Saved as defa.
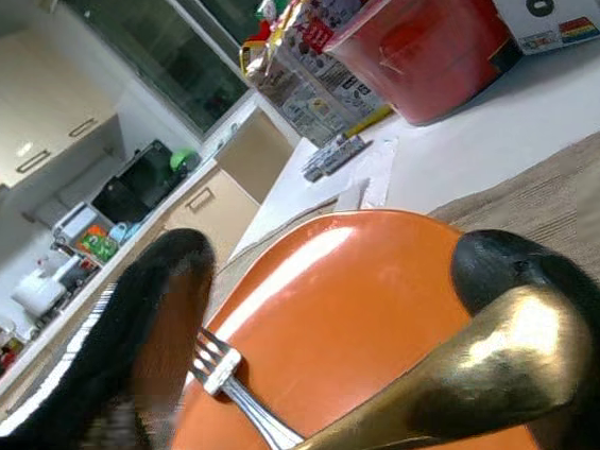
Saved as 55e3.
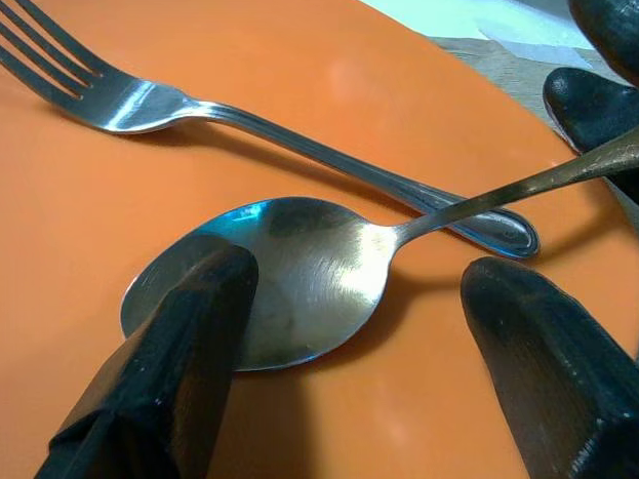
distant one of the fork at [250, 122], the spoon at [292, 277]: The fork.
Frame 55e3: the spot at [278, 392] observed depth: 93 mm.
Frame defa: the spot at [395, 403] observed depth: 68 mm.
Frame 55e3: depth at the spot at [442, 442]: 89 mm.
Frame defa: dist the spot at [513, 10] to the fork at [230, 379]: 223 mm.
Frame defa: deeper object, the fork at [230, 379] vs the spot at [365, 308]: The fork at [230, 379].
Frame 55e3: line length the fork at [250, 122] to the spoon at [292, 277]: 56 mm.
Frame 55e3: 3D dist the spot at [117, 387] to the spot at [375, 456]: 55 mm.
